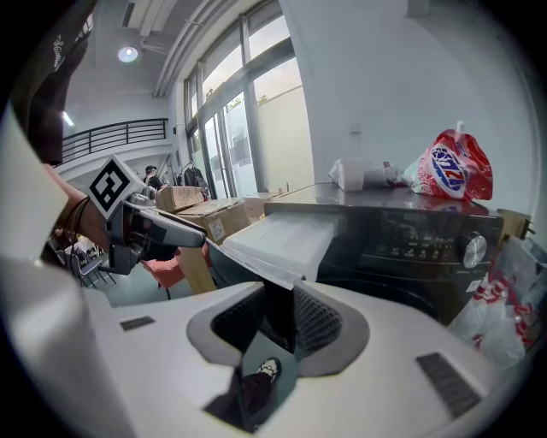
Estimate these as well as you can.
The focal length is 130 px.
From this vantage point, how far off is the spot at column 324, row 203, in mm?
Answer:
Approximately 253mm.
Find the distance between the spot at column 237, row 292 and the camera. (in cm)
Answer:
I'd estimate 7.8cm.
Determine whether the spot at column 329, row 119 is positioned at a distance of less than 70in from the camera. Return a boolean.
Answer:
true
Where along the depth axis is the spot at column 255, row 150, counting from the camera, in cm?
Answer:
The camera is 176.9cm from the spot at column 255, row 150.
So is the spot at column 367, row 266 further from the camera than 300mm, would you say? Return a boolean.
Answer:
false
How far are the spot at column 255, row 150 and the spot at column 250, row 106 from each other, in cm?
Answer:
My estimate is 70.6cm.
